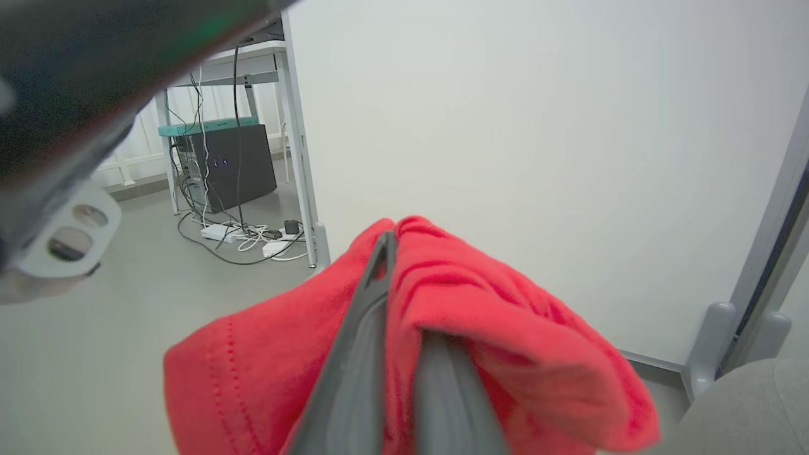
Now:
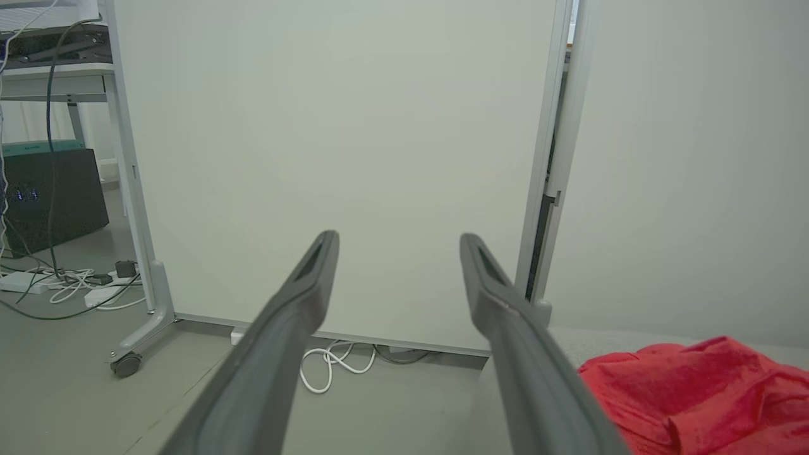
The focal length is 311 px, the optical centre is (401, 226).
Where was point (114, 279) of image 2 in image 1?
[283, 235]
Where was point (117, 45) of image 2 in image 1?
[288, 23]
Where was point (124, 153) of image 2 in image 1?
[295, 124]
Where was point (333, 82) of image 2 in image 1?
[503, 28]
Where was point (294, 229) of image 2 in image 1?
[445, 199]
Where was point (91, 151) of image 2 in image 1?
[263, 127]
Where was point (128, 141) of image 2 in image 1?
[298, 112]
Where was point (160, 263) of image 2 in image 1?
[322, 224]
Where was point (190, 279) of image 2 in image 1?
[345, 241]
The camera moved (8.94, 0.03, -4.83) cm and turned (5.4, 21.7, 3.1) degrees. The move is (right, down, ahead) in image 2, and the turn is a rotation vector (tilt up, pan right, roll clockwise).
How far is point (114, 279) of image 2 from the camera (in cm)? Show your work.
Same point in image 1: (283, 235)
Lens distortion: too large to triangulate
Depth by eye ≈ 118.6 cm
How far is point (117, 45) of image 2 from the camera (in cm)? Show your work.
Same point in image 1: (288, 23)
Lens distortion: too large to triangulate
Depth by eye ≈ 69.0 cm
